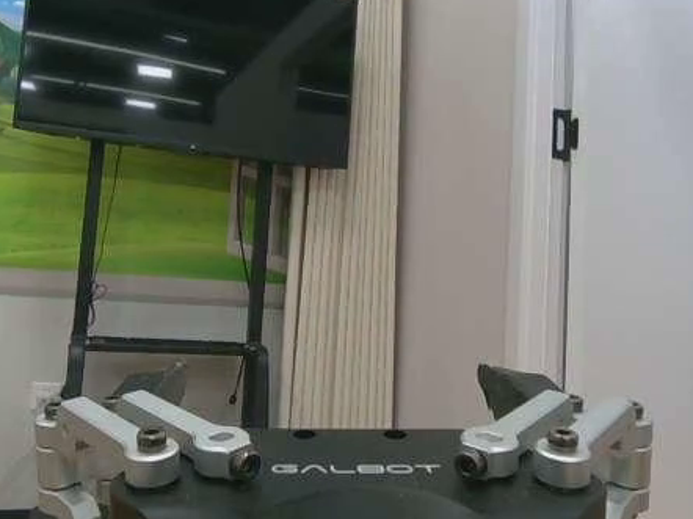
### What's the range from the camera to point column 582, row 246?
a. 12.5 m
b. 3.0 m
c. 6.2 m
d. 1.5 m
d

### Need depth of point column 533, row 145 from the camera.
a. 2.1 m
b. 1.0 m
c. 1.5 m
c

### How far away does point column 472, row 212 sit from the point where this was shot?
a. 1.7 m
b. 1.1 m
a

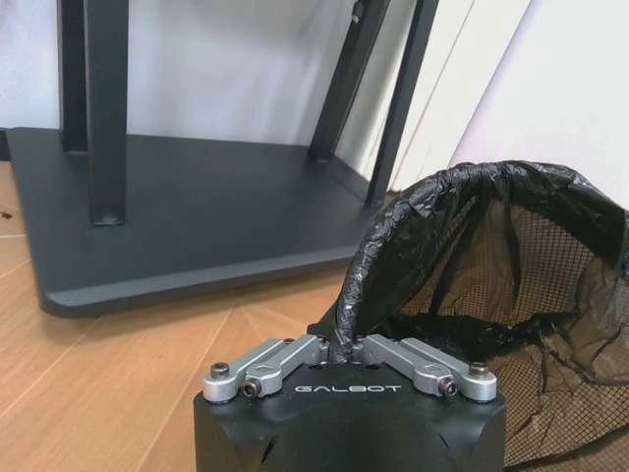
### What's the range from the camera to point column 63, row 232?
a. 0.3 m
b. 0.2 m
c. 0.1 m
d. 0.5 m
d

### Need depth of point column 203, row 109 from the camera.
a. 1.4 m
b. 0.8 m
b

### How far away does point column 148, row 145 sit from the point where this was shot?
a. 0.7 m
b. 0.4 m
a

